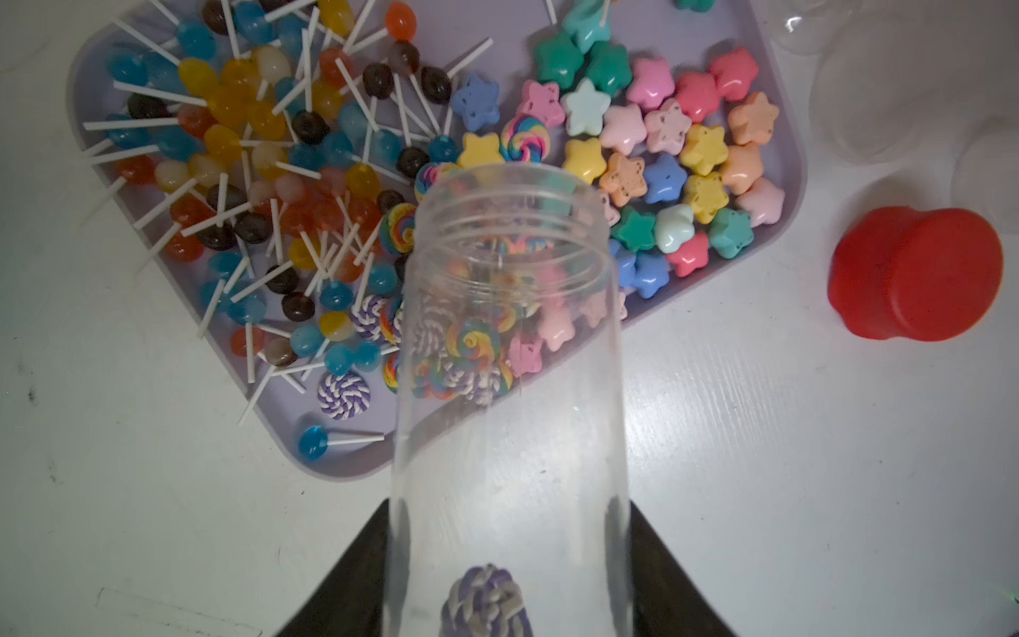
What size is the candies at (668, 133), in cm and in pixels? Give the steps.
True size ≈ 2.3 cm
Edges: (651, 111), (681, 150)
Apparent size = √((681 − 651)² + (150 − 111)²) = 49 px
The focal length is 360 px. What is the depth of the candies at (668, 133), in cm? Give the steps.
Depth = focal length × true size / apparent size = 360 × 2.3 / 49 = 16.9 cm
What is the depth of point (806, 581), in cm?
23.9
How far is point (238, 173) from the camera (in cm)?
16.8
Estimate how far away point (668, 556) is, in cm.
7.5
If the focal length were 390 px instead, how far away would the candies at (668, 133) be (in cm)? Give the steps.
Depth = focal length × true size / apparent size = 390 × 2.3 / 49 = 18.3 cm
